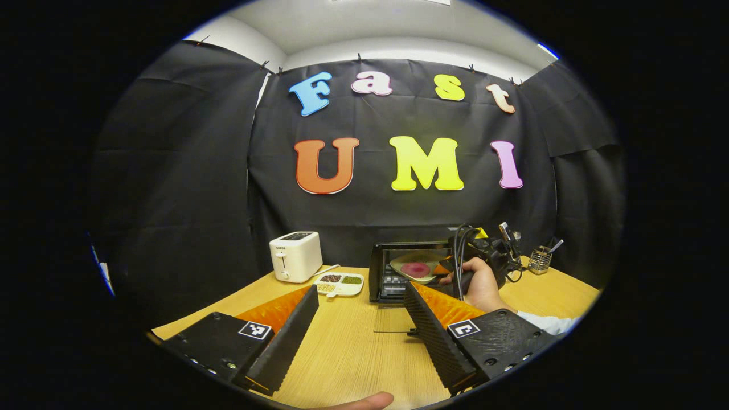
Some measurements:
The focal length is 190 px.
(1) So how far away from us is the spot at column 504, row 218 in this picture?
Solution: 26.8 in.
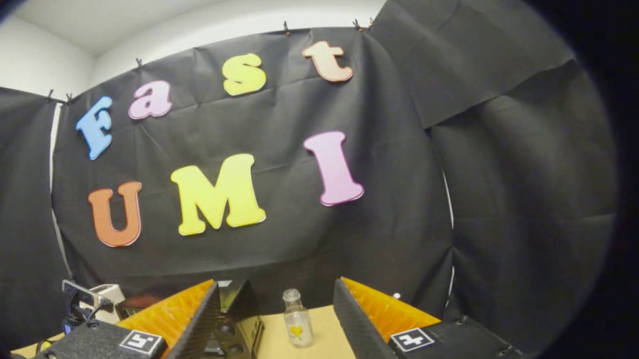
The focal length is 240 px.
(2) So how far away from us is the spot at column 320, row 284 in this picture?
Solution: 31.3 in.
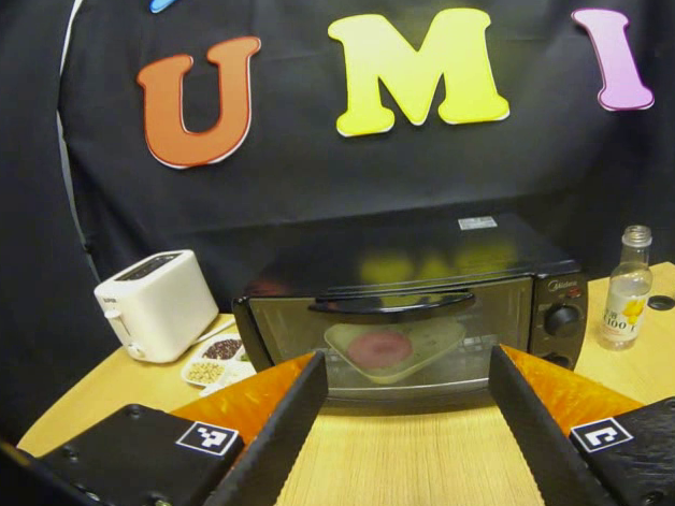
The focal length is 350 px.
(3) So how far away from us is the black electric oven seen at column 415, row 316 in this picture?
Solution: 10.5 in.
